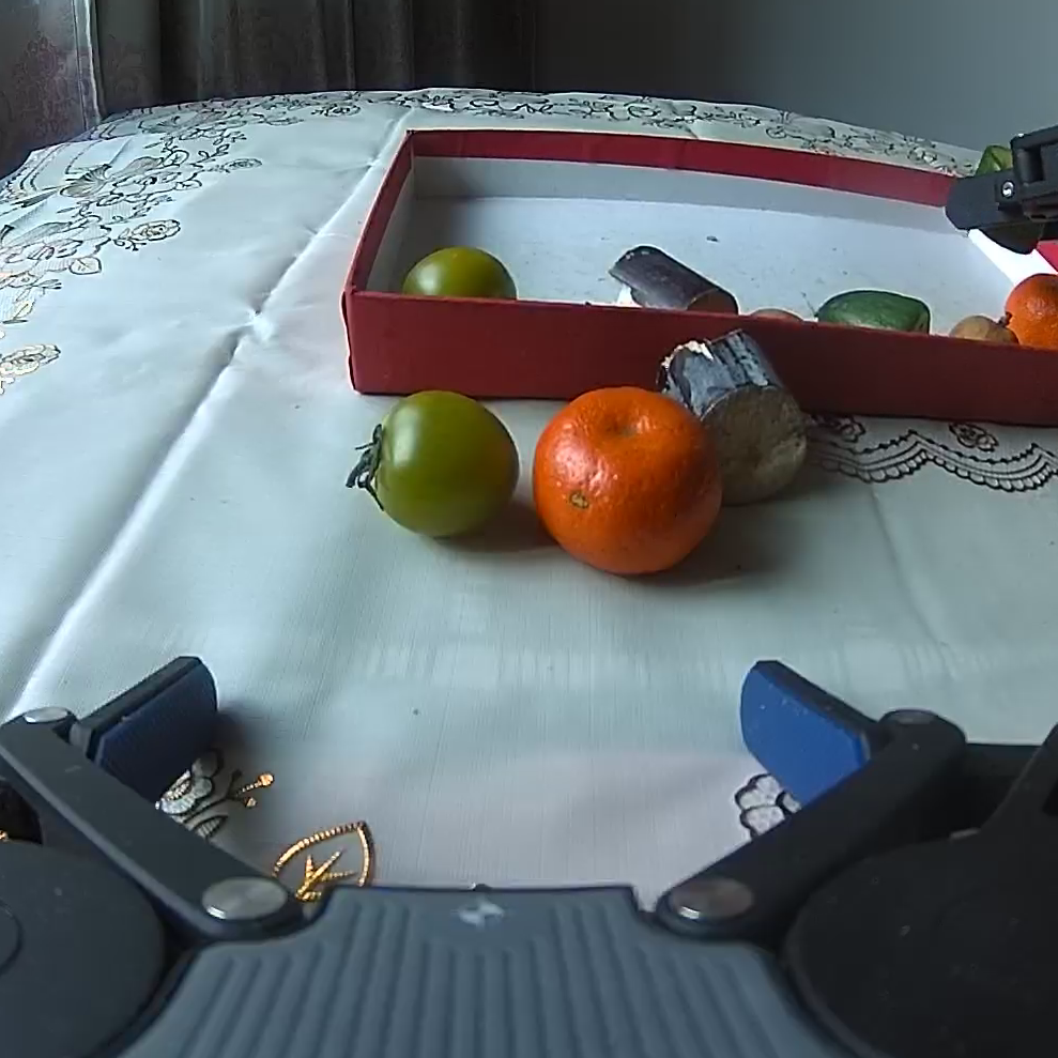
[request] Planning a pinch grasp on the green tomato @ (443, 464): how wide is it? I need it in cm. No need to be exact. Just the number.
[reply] 3
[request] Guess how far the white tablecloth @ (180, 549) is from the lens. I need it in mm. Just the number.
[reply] 189
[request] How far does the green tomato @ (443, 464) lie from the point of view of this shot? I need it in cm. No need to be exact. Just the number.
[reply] 18
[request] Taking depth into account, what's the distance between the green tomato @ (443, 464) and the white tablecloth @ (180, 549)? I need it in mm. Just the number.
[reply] 70
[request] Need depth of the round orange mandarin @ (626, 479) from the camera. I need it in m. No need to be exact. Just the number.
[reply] 0.17
